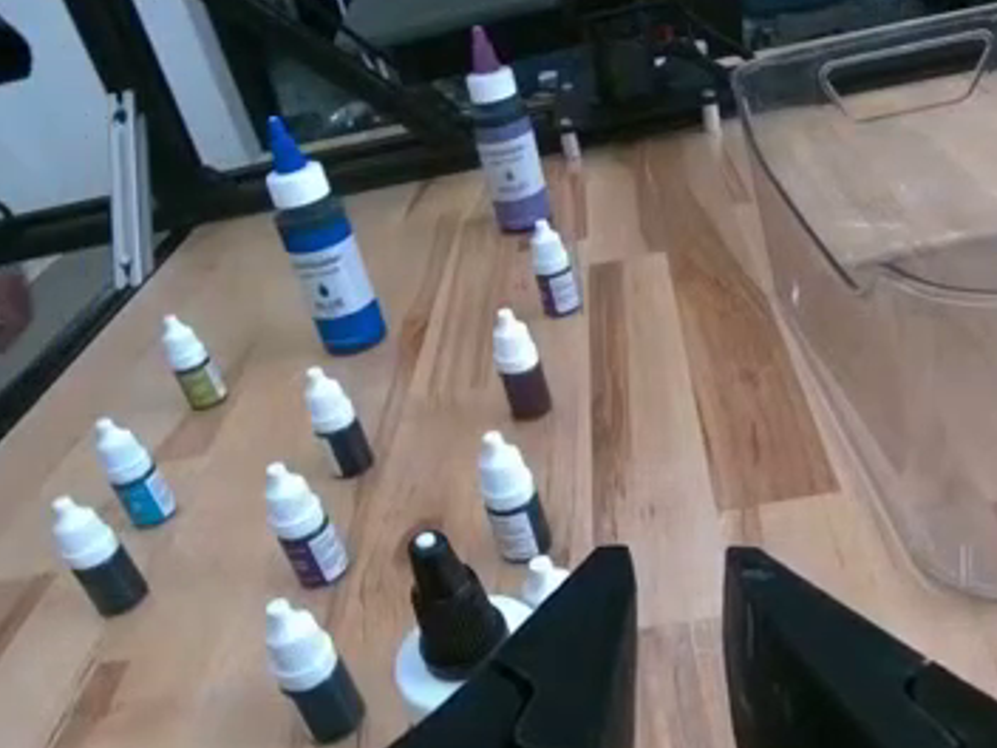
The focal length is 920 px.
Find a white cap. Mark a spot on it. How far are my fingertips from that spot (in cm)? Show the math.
Where the fingertips would meet: pixel (687, 582), depth ≈ 10.9 cm
White cap: pixel (83, 534), depth ≈ 32.1 cm
Ahead = object depth - fingertip depth = 32.1 - 10.9 = 21.2 cm
Right of the fingertips ≈ -19.1 cm
Down from the fingertips ≈ 1.9 cm
Total distance = √(ahead² + right² + down²) = √(21.2² + (-19.1)² + 1.9²) = 28.6 cm
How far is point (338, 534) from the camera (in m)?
0.344
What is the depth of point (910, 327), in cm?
20.7
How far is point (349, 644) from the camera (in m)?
0.298
